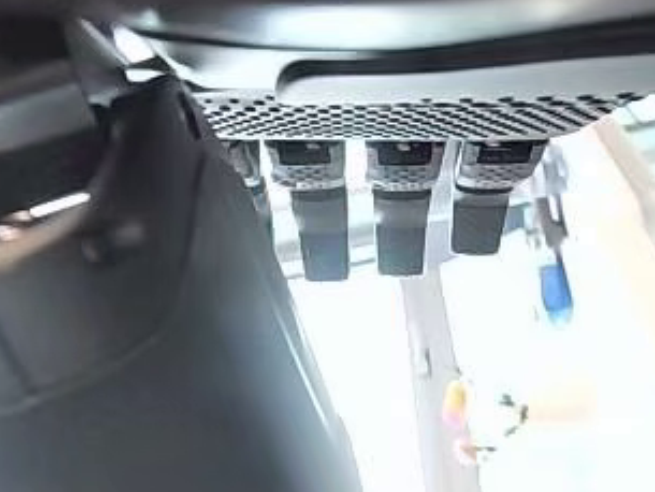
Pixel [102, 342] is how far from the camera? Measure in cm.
roughly 5.3 cm

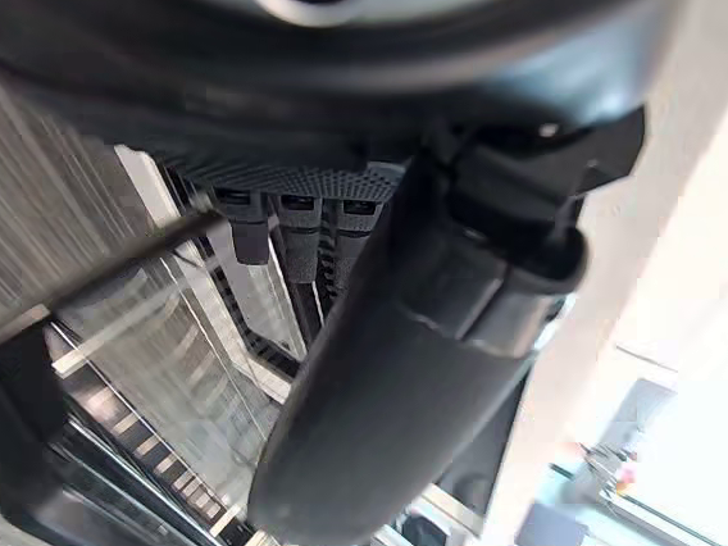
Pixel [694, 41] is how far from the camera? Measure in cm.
roughly 14.5 cm

